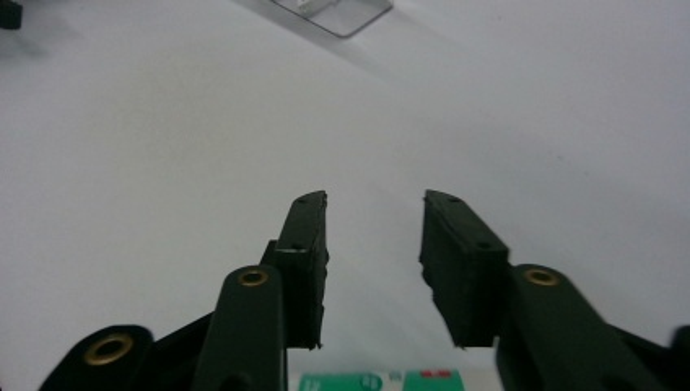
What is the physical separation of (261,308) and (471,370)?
0.115 metres

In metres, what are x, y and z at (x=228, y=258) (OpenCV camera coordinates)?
(-0.058, 0.031, 0.177)

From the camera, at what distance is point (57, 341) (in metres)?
0.162

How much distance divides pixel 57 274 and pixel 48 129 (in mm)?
118

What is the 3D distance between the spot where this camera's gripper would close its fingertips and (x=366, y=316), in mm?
63

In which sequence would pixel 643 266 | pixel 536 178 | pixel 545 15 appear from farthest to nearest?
pixel 545 15 > pixel 536 178 > pixel 643 266

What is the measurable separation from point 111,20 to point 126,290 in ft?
0.850

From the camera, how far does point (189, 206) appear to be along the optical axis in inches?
7.70

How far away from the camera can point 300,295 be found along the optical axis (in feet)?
0.248

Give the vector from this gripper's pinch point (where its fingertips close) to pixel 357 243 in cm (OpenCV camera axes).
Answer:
(-0.2, 1.5, 6.3)

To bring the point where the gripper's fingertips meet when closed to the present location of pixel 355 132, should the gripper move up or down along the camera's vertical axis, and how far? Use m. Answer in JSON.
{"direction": "up", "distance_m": 0.046}

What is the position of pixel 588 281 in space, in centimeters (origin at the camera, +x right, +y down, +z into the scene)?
(10.9, 3.8, 15.6)

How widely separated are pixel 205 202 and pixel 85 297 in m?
0.072

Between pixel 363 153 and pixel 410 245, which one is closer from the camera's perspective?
pixel 410 245

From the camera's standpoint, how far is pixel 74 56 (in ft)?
0.926

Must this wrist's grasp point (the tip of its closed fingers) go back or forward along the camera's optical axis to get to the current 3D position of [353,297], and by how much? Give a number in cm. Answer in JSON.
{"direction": "forward", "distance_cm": 4.9}

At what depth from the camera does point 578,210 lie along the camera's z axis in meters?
0.174

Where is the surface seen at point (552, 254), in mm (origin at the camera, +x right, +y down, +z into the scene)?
(97, 27, 164)

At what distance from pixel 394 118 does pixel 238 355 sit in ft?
0.608

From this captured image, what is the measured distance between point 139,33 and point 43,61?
0.252ft

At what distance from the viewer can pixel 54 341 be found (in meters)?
0.162

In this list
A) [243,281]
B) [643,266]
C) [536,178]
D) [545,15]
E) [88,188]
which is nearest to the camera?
[243,281]

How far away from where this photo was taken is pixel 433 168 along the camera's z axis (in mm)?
195

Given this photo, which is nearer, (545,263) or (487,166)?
(545,263)

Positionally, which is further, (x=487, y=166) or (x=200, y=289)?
(x=487, y=166)

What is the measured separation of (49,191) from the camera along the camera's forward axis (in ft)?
0.687

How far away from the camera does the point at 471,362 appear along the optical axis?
0.471 feet
